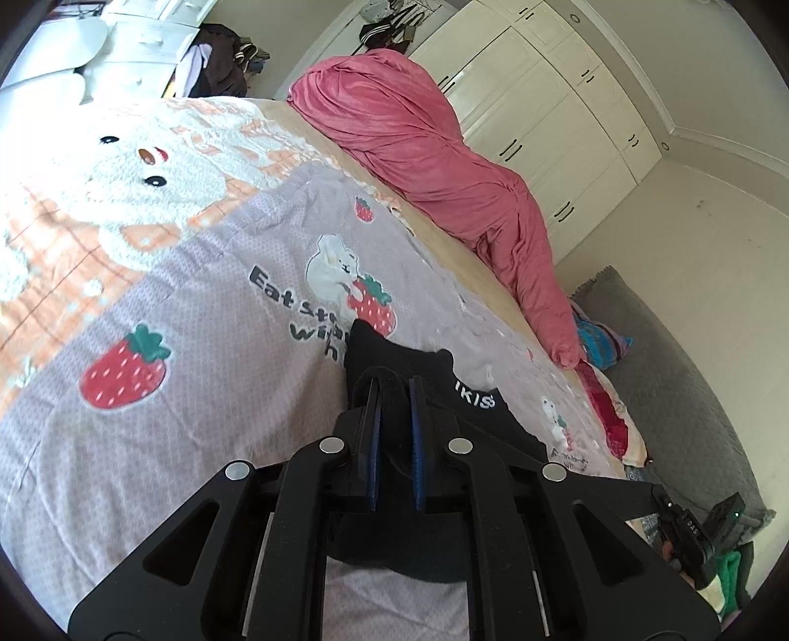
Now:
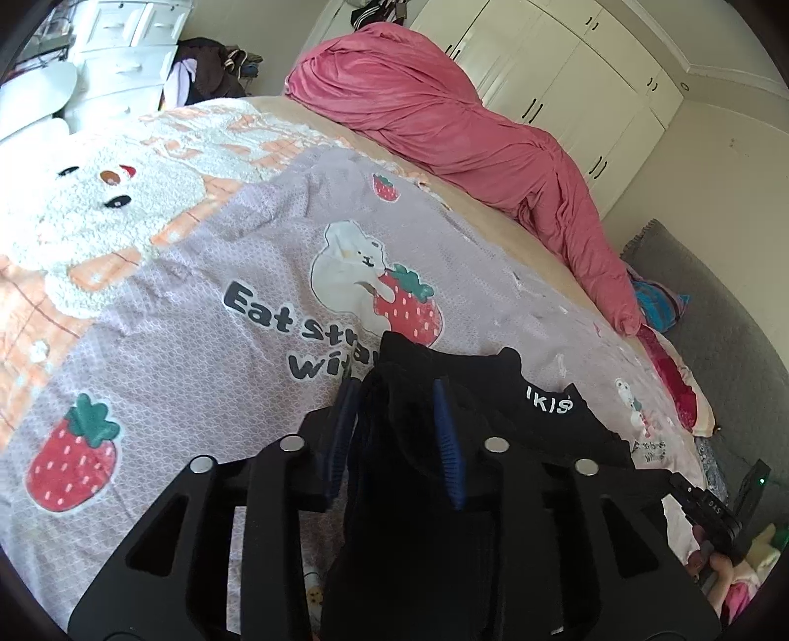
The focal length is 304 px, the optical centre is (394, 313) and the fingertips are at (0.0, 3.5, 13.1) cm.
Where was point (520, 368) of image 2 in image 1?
[452, 366]
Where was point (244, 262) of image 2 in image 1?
[261, 253]
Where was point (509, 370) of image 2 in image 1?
[443, 366]
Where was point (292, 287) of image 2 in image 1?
[295, 278]
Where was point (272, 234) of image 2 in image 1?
[281, 236]
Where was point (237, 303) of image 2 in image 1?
[258, 282]
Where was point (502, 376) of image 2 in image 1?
[436, 367]
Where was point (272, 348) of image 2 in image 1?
[280, 317]
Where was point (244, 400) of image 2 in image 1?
[260, 346]
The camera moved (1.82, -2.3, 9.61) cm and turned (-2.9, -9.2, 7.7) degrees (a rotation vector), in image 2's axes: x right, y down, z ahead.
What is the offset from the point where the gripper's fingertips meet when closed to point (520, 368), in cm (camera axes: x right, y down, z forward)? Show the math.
Match in image 1: (452, 366)
Lens distortion: too large to triangulate
Estimated depth ~ 30.3 cm
Right of the camera ~ 13.6 cm
Down from the camera ~ 5.9 cm
From the fingertips = (right, down, depth) - fingertips = (13.6, 5.9, 30.3) - (0.0, 3.5, 13.1) = (13.6, 2.4, 17.2) cm
Is that point where the fingertips would close? no
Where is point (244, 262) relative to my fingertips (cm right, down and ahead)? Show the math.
Match in image 1: (261, 253)
Lens distortion: noticeable, but triangulation still works here
Without the rotation = (261, 253) rotated by (2.9, 9.2, -7.7) degrees = (307, 255)
Disparity in x = 307 - 244 = 63 px
Pixels from centre = 307 - 394 = -87 px
Depth = (focal length * move right - pixels from centre * move ahead) / disparity = (304 * 1.82 - (-87) * 9.61) / 63 = (553.28 - (-836.07)) / 63 = 1389.35 / 63 = 22.1 cm
Right of the camera ~ -12.0 cm
Down from the camera ~ -4.2 cm
From the fingertips = (right, down, depth) - fingertips = (-12.0, -4.2, 22.1) - (0.0, 3.5, 13.1) = (-12.0, -7.7, 9.0) cm
Is that point where the fingertips would close? no
